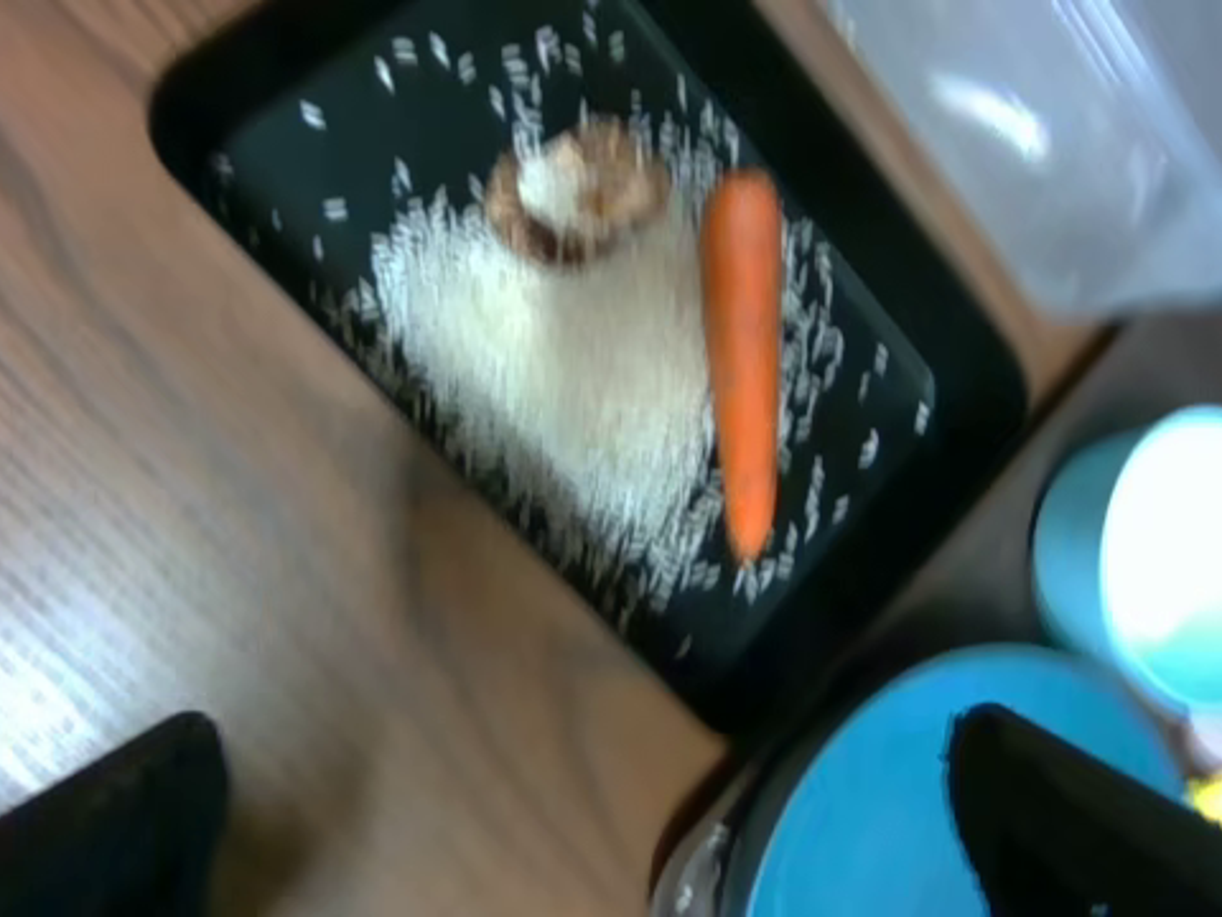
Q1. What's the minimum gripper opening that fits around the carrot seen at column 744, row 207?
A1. 2.4 centimeters.

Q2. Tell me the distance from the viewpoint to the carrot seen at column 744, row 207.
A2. 28.5 centimeters.

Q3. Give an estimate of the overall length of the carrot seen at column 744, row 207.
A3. 13.6 centimeters.

